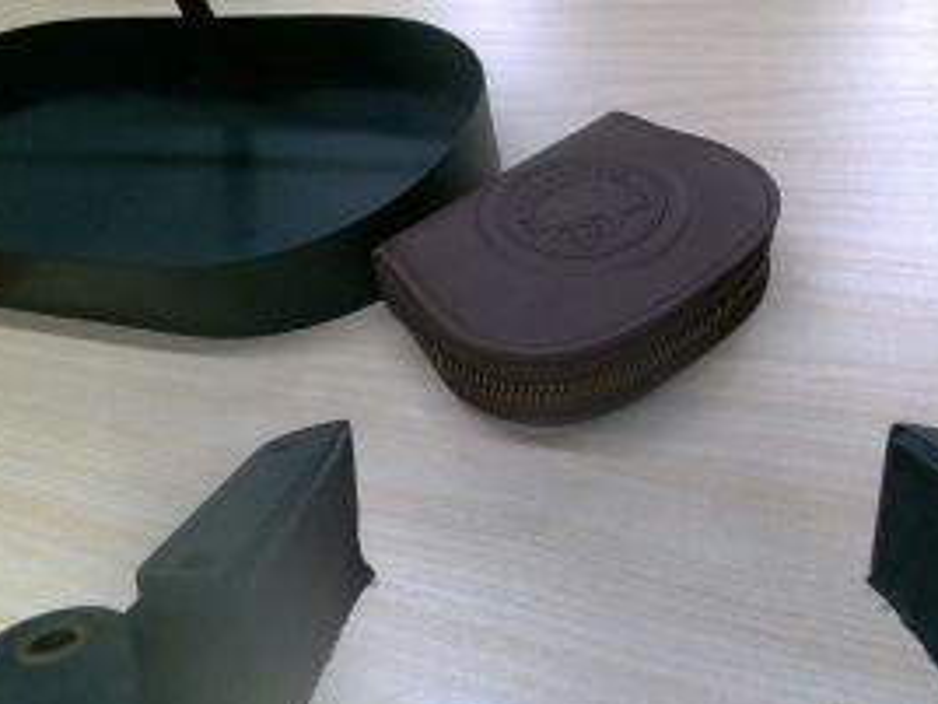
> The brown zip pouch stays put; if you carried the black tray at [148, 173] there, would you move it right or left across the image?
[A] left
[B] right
B
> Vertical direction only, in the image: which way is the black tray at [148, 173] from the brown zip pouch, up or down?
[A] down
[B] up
B
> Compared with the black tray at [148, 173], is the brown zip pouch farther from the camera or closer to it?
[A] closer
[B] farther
A
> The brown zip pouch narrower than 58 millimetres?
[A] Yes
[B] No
B
